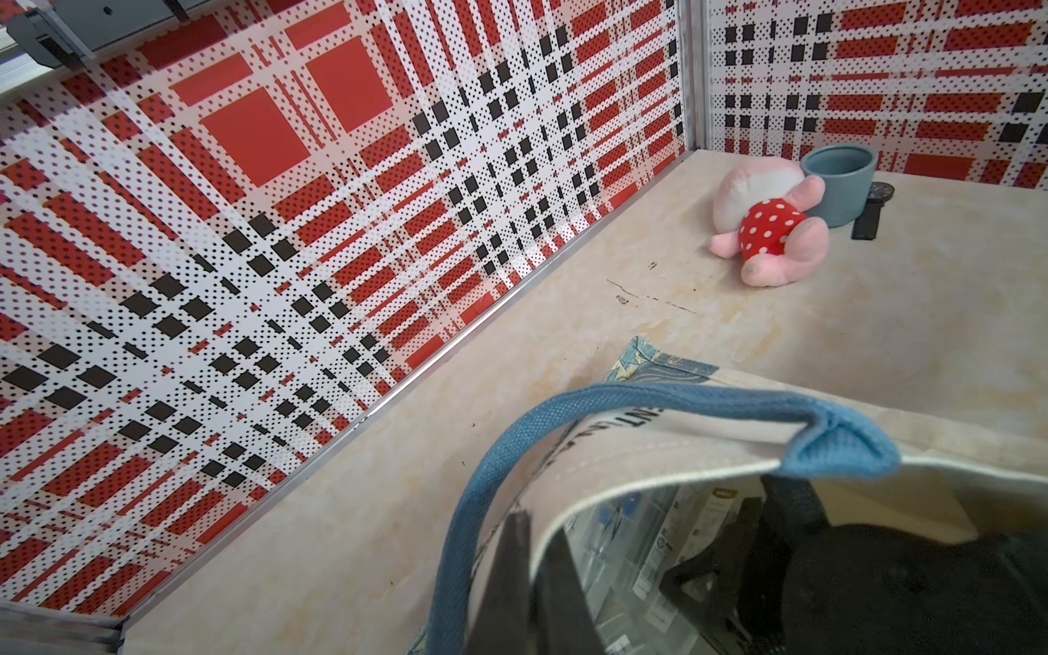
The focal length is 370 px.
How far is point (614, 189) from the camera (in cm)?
72.9
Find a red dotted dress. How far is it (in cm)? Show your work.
Pixel: (773, 216)
Edges: (745, 218), (784, 243)
Apparent size = √((784 − 745)² + (243 − 218)²) = 46 px
Actual size ≈ 5.5 cm
Distance = focal length × actual size ÷ apparent size = 370 × 5.5 ÷ 46 = 44.2 cm
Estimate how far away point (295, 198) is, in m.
0.438
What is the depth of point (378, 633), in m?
0.358
